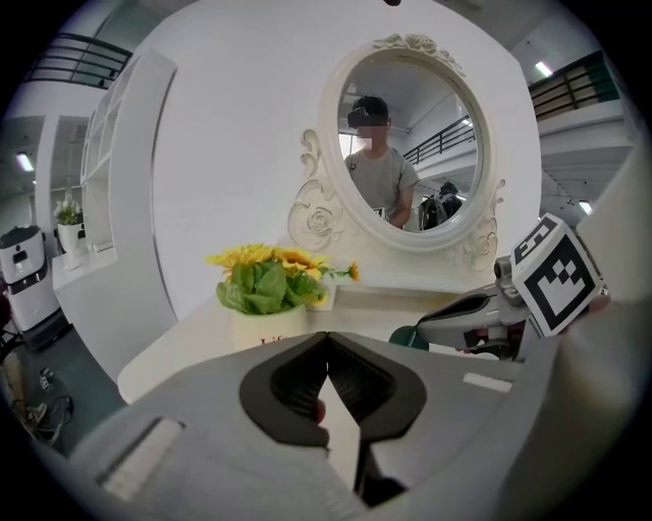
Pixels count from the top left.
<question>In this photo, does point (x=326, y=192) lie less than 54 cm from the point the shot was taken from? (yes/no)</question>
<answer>yes</answer>
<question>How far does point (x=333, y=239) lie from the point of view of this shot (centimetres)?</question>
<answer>About 39.7 cm from the camera.</answer>
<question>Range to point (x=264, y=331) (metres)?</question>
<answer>It's roughly 0.189 m from the lens.</answer>
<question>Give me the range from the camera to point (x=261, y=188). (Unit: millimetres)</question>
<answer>It's roughly 370 mm from the lens.</answer>
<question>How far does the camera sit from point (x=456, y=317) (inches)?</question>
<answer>The camera is 5.0 in from point (x=456, y=317).</answer>
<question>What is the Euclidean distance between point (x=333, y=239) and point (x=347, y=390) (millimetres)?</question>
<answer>346 mm</answer>
